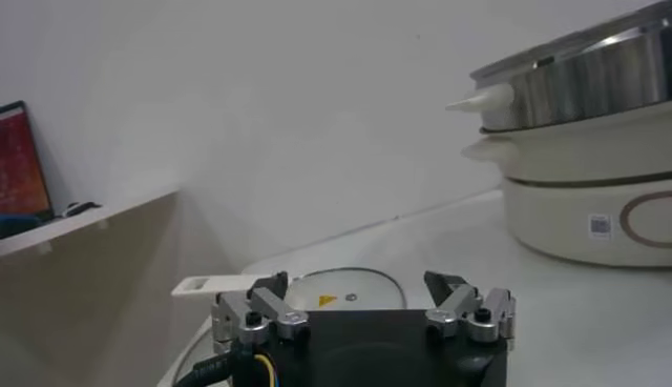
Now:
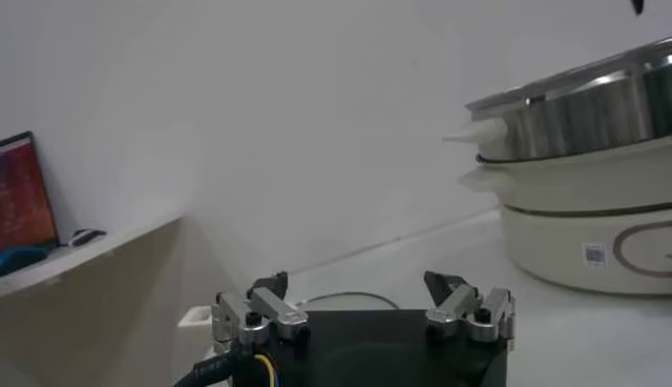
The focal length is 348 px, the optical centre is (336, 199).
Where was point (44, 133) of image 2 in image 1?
[38, 103]
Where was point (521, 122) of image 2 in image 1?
[527, 87]
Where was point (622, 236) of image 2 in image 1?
[629, 205]
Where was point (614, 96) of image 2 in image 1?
[628, 55]
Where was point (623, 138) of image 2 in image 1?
[634, 100]
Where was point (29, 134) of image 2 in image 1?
[22, 104]
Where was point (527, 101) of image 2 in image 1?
[535, 64]
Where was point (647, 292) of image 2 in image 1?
[652, 264]
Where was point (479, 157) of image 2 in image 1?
[483, 129]
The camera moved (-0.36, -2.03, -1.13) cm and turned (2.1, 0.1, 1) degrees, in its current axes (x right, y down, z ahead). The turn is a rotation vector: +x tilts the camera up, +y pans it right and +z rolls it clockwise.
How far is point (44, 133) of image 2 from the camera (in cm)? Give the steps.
Same point in image 1: (38, 103)
Lens distortion: small
Corrected for the turn = (38, 103) rotated by (-2.1, -0.1, -1) degrees = (38, 122)
Disparity in y = 122 - 133 = -11 px
Pixels from centre = 122 - 199 = -77 px
Depth = (focal length × move down - pixels from centre × move ahead) / disparity = (348 × (-2.03) - (-77) × (-1.13)) / (-11) = (-706.44 - 87.01) / (-11) = -793.45 / (-11) = 72.1 cm
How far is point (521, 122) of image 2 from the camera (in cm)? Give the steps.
Same point in image 1: (527, 87)
Lens distortion: small
Corrected for the turn = (527, 87) rotated by (-2.1, -0.1, -1) degrees = (522, 98)
Disparity in y = 98 - 122 = -24 px
Pixels from centre = 98 - 199 = -101 px
Depth = (focal length × move down - pixels from centre × move ahead) / disparity = (348 × (-2.03) - (-101) × (-1.13)) / (-24) = (-706.44 - 114.13) / (-24) = -820.57 / (-24) = 34.2 cm
